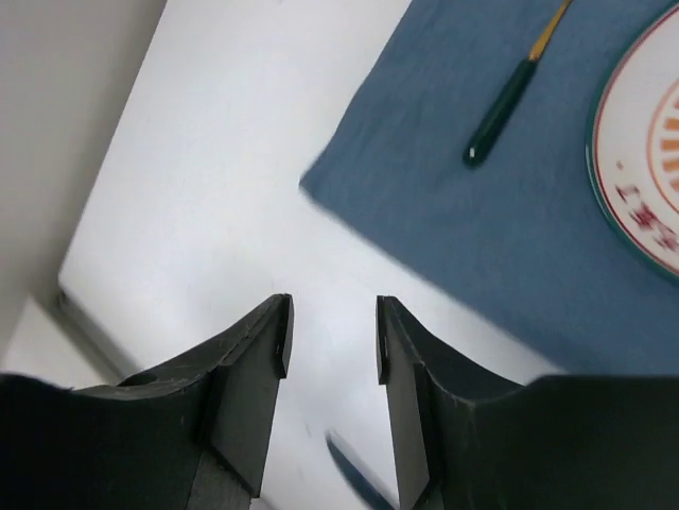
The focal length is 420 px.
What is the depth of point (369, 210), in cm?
34.0
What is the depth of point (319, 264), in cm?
36.6
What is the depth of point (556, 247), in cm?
28.1
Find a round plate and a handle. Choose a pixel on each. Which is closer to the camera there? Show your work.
Round plate: at (632, 137), depth ≈ 26.2 cm
Handle: at (489, 130), depth ≈ 30.0 cm
Comparison: 26.2 < 30.0
Closer to the camera: round plate
